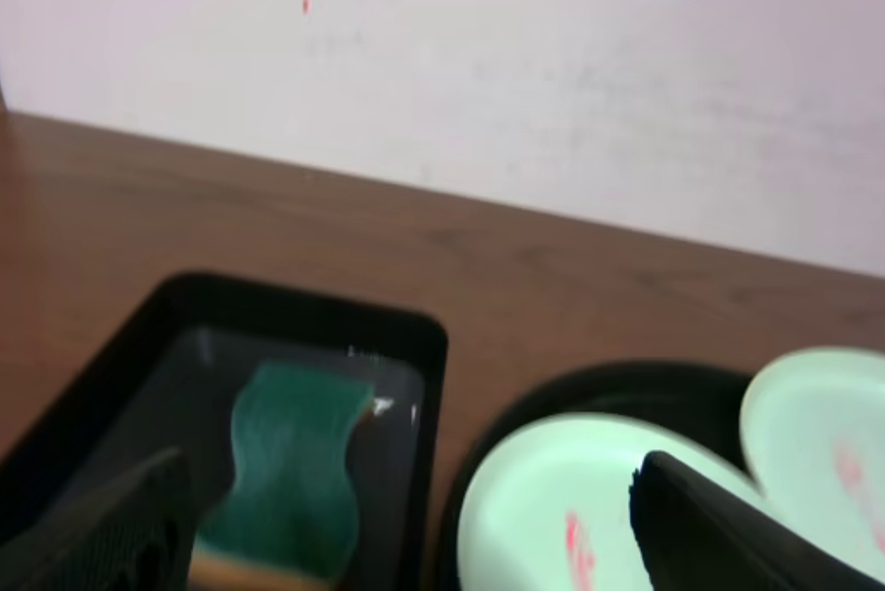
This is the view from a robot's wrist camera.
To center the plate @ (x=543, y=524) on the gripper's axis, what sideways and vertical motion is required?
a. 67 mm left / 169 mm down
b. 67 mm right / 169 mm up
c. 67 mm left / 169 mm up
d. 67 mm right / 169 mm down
d. 67 mm right / 169 mm down

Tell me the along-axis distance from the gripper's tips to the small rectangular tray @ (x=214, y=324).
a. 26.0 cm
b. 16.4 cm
a. 26.0 cm

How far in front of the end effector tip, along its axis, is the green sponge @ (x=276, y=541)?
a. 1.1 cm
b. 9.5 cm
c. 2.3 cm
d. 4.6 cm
b. 9.5 cm

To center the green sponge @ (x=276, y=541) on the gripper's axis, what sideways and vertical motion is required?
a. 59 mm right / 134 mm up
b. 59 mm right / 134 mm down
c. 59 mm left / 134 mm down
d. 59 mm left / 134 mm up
c. 59 mm left / 134 mm down

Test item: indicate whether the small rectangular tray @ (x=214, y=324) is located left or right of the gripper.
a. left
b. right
a. left

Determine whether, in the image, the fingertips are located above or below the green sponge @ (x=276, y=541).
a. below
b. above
b. above

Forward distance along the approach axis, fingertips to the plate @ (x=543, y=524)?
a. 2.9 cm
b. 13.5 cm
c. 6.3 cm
b. 13.5 cm

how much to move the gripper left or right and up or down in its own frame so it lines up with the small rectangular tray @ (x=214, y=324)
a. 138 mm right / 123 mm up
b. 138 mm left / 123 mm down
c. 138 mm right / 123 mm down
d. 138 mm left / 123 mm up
b. 138 mm left / 123 mm down

